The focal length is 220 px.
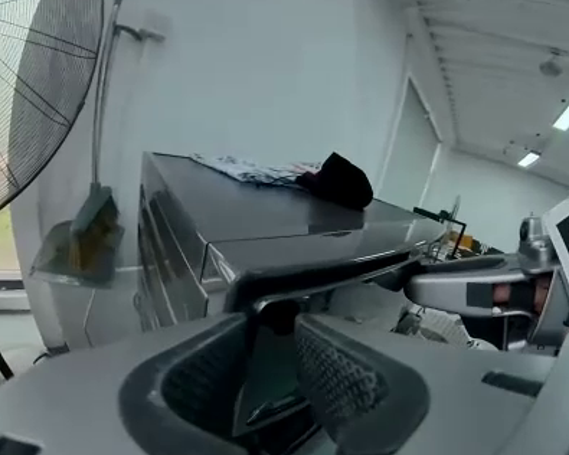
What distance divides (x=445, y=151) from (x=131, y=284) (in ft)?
22.398

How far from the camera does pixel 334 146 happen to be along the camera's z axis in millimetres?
1416

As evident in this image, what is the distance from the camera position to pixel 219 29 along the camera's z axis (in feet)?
2.016

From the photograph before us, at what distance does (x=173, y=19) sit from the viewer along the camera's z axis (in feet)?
1.623

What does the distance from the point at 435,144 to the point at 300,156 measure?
16.817ft

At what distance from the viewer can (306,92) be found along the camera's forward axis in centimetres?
104.8

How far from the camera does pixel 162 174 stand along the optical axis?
249 millimetres

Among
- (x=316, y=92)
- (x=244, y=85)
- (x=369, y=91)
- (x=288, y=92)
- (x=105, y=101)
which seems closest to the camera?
(x=105, y=101)

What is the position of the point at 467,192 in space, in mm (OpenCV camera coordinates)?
(4788, -821, 4762)

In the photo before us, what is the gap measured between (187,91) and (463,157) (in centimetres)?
659.1

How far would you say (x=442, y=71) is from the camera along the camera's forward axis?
234.6cm

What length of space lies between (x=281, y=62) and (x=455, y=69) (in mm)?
3103

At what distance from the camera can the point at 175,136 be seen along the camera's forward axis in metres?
0.696

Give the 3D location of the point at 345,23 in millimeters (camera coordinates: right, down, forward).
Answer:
(402, -1269, 1020)

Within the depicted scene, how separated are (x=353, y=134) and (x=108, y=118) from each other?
153.0cm

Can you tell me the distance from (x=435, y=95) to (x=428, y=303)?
419.1cm

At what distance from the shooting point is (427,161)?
14.304 feet

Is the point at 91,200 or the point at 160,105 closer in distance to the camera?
the point at 91,200

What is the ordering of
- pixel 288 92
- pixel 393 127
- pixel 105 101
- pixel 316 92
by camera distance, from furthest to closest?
pixel 393 127 > pixel 316 92 > pixel 288 92 > pixel 105 101

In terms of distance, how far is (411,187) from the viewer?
4.038 m

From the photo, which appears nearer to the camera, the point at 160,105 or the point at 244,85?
the point at 160,105

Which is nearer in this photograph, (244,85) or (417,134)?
(244,85)

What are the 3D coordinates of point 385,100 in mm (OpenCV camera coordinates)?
(939, -1147, 1713)
